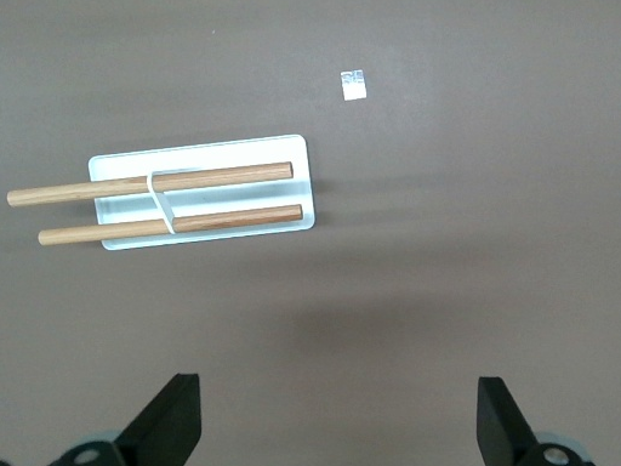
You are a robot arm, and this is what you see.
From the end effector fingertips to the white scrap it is 407 mm.
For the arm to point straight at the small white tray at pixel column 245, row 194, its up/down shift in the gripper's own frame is 45 mm up.
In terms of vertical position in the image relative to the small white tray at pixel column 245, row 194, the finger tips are further down.
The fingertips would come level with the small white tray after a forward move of 369 mm.
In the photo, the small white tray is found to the left of the gripper.
